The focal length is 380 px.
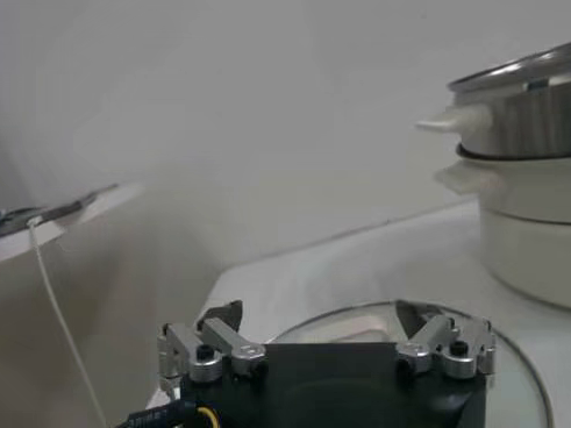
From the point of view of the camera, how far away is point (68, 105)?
696 millimetres

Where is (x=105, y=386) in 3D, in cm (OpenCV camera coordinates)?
(-39.5, 37.8, 84.0)

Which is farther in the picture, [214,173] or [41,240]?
[214,173]

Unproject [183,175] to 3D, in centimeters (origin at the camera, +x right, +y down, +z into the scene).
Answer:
(-18.7, -7.1, 70.8)

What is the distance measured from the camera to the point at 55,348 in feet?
2.725

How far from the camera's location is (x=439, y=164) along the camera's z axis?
663mm

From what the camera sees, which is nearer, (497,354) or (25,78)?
(497,354)

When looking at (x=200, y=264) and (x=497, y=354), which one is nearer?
(x=497, y=354)

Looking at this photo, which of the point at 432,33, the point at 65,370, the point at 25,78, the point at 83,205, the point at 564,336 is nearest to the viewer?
the point at 564,336

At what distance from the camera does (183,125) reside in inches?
27.01

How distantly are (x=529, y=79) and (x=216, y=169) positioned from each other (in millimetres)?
518

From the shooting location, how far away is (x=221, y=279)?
27.14 inches

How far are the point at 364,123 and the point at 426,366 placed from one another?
55.5 cm

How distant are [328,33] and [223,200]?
338 millimetres

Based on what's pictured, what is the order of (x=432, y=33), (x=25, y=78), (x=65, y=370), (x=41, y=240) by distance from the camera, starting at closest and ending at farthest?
(x=41, y=240), (x=432, y=33), (x=25, y=78), (x=65, y=370)

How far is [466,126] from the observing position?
1.095 feet

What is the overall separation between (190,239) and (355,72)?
16.65 inches

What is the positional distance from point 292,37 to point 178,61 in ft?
0.648

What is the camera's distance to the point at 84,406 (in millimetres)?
863

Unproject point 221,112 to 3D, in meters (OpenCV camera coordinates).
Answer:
(-0.111, -0.177, 0.675)

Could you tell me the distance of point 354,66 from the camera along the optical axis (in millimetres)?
637

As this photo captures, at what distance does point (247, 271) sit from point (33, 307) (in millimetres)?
485

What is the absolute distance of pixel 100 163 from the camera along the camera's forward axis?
717mm
